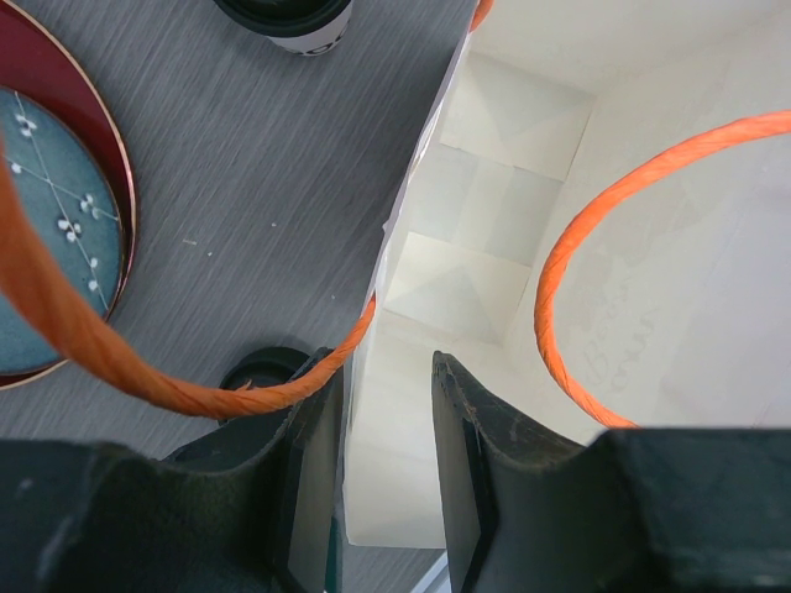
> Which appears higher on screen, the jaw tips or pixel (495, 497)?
the jaw tips
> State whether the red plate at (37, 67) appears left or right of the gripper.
left
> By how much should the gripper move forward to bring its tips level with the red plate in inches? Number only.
10.2
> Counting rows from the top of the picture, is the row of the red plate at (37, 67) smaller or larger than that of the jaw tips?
smaller
